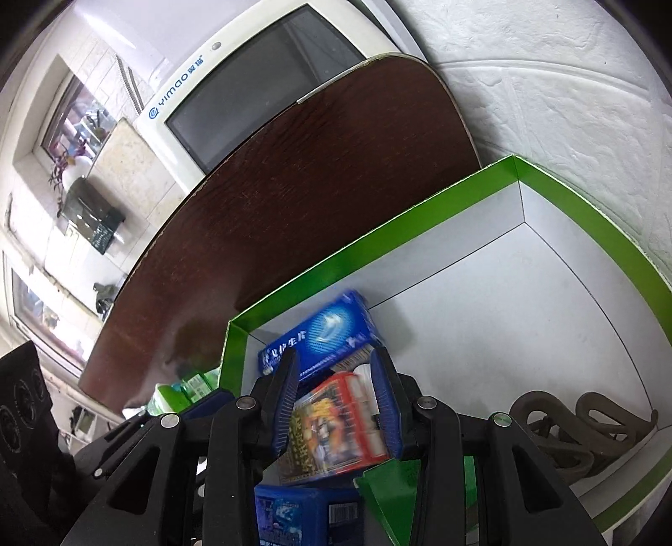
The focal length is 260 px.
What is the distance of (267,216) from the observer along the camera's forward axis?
6.57 inches

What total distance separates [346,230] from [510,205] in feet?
0.420

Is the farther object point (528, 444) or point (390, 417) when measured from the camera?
point (390, 417)

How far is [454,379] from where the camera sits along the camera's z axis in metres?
0.143

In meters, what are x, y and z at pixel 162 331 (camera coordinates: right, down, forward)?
(-0.185, 0.047, 0.231)

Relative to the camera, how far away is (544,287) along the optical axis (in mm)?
133

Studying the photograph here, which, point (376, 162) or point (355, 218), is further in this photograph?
point (355, 218)

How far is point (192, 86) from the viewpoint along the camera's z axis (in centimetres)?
13.8

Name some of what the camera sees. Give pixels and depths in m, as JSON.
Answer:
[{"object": "green packet", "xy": [395, 487], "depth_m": 0.093}, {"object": "blue carton", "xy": [324, 336], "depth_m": 0.186}, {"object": "card pack", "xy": [336, 429], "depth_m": 0.136}]

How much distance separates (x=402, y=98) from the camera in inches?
4.77

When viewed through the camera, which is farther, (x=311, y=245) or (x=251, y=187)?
(x=311, y=245)

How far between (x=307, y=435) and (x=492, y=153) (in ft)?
0.817

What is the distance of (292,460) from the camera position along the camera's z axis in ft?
0.467

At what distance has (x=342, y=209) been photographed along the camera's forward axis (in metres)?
0.168

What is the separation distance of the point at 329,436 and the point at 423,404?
86 mm

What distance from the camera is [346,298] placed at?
19.8 cm

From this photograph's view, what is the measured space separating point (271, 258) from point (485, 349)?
162mm

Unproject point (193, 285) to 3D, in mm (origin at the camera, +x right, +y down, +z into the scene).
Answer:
(-120, -1, 197)
